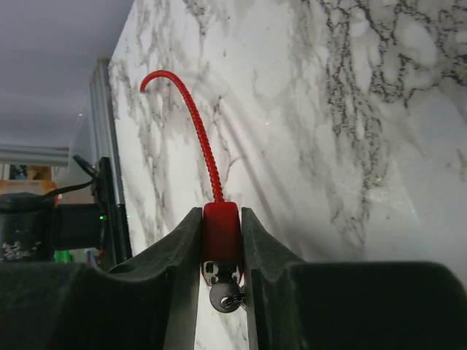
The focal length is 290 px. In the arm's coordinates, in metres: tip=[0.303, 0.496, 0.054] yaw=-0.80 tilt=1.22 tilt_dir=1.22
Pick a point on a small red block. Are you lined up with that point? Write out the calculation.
Small red block: at (220, 236)
Spot straight below the gripper: (271, 214)
Error right in the image ≈ 0.014 m (measured parallel to the ground, though from here the point appears left of the landing spot)
Error up in the image ≈ -0.010 m
Image right, in the arm's axes = (cos(yaw), sin(yaw)) = (cos(-0.80), sin(-0.80)) = (0.697, -0.717)
Image up, in the arm's axes = (-sin(yaw), cos(yaw)) = (0.717, 0.697)
Move = error right * image right + error up * image up = 0.014 * (0.697, -0.717) + (-0.010) * (0.717, 0.697) = (0.003, -0.017) m
New position = tip + move = (0.303, 0.496) + (0.003, -0.017) = (0.306, 0.479) m
Distance to move = sqrt(0.003^2 + (-0.017)^2) = 0.017 m
Lined up (within 0.02 m)? 0.017 < 0.02, so yes
